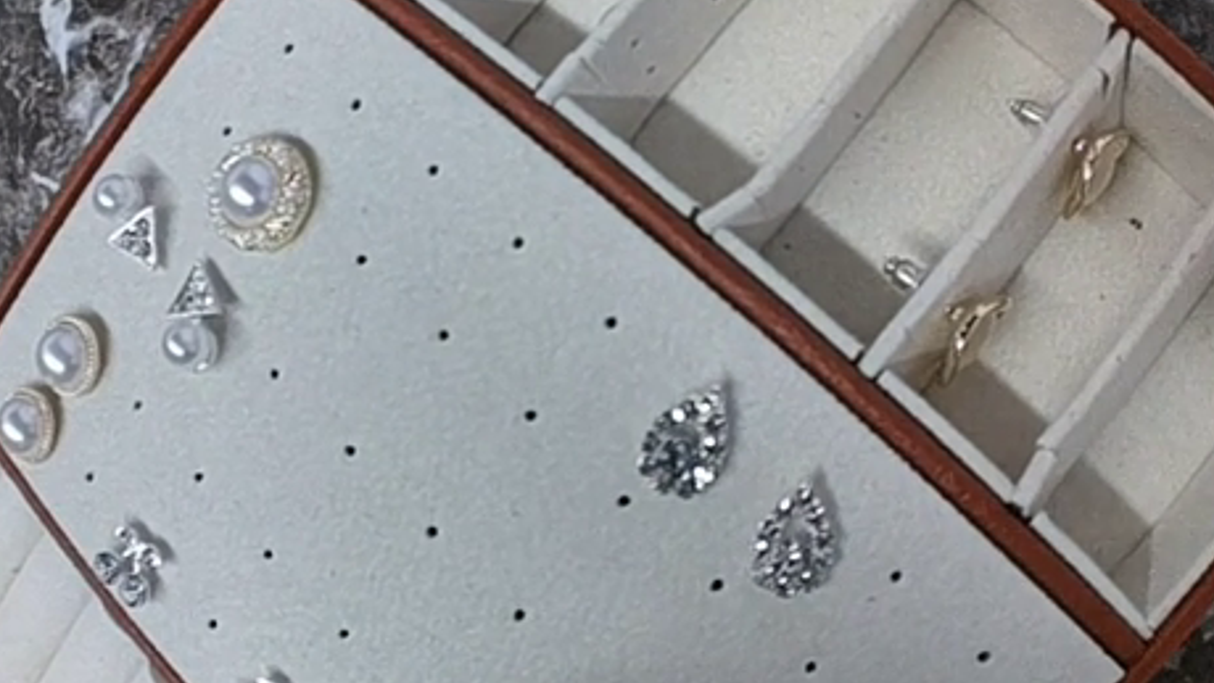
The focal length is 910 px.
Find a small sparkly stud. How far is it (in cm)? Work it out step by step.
Location: (687, 446)
Edges: (684, 399), (684, 497)
Apparent size = 497 - 399 = 98 px
Physical size ≈ 1.1 cm
Depth = focal length · physical size / apparent size = 910 · 1.1 / 98 = 10.2 cm
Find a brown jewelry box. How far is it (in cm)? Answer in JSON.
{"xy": [1138, 652], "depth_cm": 8.7}
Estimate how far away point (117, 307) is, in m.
0.119
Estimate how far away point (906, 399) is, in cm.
9.5
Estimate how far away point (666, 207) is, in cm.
10.3
